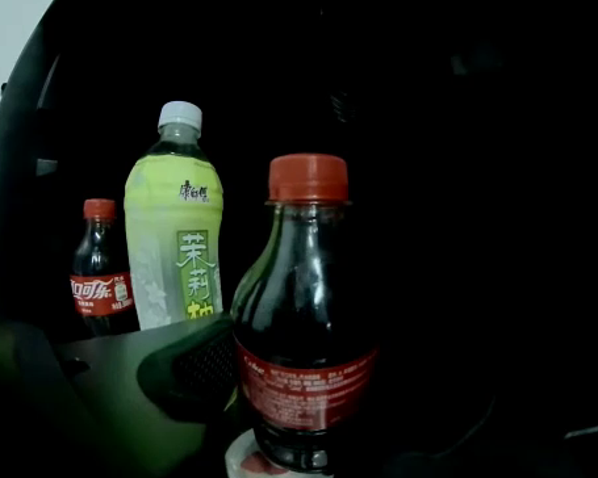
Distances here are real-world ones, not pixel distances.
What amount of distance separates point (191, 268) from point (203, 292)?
1.7 cm

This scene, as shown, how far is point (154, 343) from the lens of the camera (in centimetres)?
5.1

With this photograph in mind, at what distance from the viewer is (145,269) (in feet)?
0.309

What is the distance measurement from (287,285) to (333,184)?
37 mm

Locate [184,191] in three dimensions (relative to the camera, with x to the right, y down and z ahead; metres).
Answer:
(-0.064, -0.025, 0.099)

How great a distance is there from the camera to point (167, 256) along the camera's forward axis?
0.322 feet

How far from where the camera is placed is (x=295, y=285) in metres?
0.064

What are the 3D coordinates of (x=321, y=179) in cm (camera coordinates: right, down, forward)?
(0.7, -1.9, 6.1)

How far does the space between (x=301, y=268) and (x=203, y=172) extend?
0.088m

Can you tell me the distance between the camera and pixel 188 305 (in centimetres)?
10.7

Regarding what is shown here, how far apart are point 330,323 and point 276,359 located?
22 mm

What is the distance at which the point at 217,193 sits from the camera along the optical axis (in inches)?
4.74

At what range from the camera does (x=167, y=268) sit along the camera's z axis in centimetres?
9.9

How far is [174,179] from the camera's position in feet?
0.309

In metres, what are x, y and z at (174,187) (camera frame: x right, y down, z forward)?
(-0.068, -0.026, 0.095)

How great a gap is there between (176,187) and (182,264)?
0.043 metres

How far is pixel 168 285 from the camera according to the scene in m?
0.099

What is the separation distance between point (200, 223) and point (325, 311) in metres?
0.088
